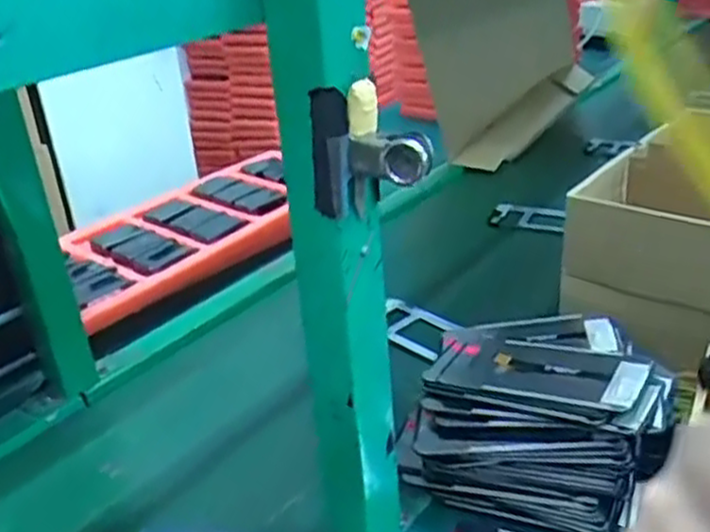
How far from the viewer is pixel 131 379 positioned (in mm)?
827

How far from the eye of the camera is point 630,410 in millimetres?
533

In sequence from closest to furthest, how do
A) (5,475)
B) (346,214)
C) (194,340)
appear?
1. (346,214)
2. (5,475)
3. (194,340)

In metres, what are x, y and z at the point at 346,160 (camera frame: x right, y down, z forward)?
(-0.004, -0.059, 0.420)

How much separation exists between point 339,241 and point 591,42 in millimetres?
2080

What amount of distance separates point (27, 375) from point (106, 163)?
1338 mm

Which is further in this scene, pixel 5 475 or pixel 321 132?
pixel 5 475

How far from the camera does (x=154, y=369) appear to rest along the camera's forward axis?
32.82 inches

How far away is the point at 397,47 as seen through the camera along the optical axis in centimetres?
164.4

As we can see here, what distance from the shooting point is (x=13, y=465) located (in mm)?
746

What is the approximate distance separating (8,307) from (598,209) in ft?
1.954

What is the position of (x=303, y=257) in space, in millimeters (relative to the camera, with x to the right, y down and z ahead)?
(-32, -6, 468)

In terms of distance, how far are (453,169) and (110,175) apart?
113.0 cm

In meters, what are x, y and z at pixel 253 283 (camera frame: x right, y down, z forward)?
(-0.115, 0.020, 0.854)

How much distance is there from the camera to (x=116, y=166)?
211.1cm

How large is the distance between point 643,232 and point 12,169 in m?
0.604

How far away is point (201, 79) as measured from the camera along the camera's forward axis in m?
2.564

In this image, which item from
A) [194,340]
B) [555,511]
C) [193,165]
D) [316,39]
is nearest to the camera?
[316,39]

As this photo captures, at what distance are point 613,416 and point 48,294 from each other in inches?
21.76

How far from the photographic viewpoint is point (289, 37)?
15.84 inches

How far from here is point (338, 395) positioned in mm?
507

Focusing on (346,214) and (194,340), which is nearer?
(346,214)

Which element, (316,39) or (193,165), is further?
(193,165)
